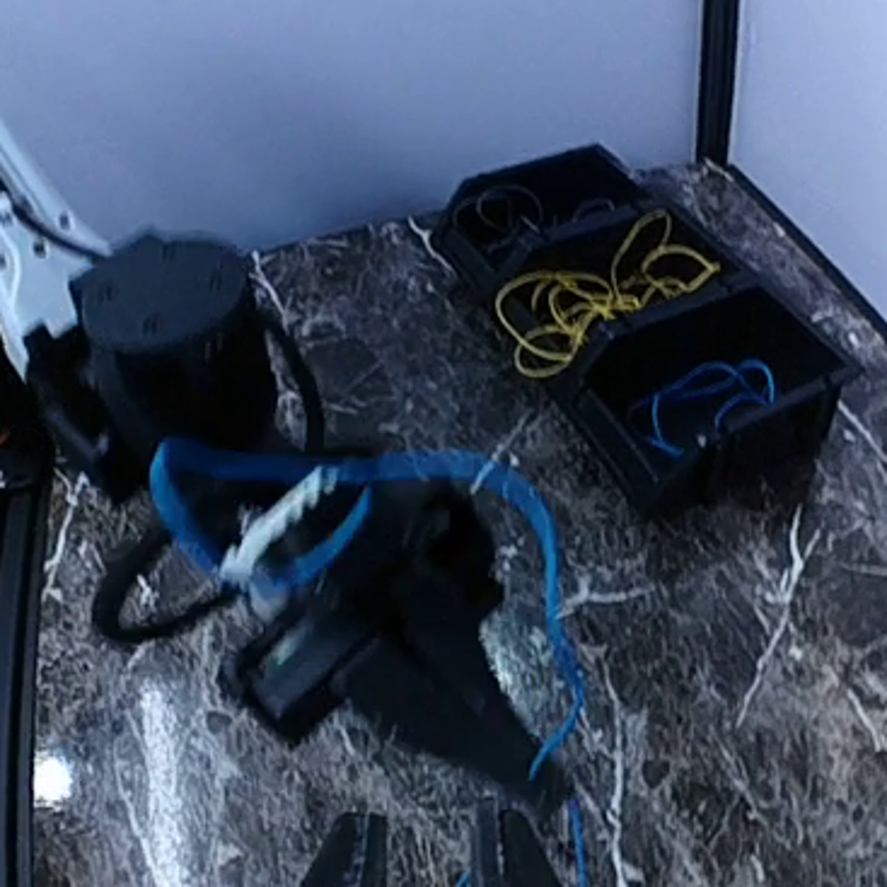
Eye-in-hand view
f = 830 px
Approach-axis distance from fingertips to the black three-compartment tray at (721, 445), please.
About 37.4 cm
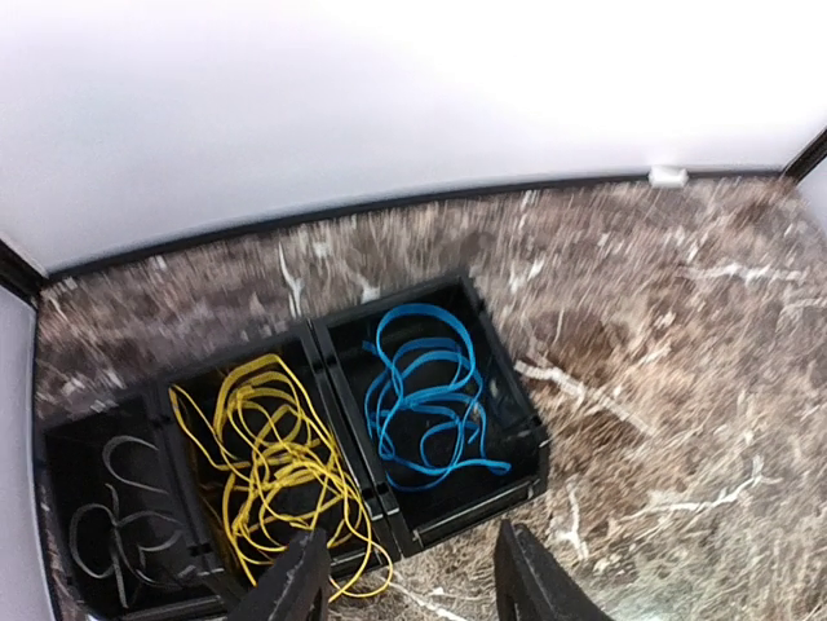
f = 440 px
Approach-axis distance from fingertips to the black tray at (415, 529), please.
About 13.4 cm
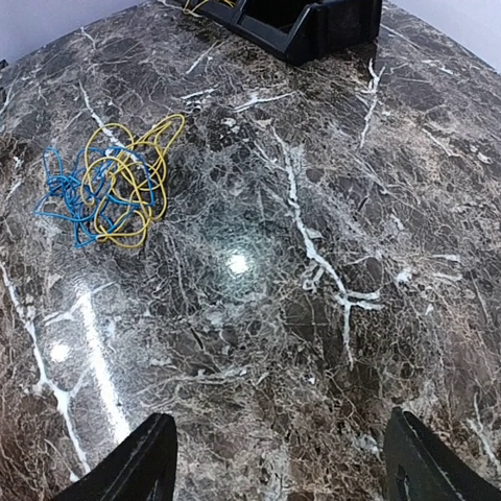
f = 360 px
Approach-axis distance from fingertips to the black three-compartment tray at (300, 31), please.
About 34.2 cm
